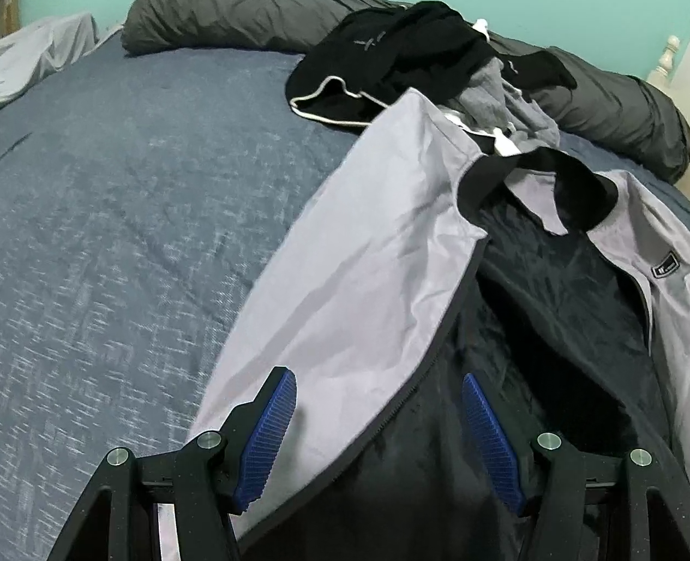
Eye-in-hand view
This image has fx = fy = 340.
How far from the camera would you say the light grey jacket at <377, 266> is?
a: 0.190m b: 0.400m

a: 0.190m

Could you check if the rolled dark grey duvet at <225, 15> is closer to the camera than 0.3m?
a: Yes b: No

b: No

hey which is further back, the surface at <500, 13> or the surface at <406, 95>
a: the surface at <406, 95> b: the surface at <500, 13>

b: the surface at <500, 13>

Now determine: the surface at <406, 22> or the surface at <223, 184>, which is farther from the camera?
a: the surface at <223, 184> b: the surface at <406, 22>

b: the surface at <406, 22>

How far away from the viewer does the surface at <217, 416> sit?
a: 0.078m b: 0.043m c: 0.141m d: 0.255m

c: 0.141m

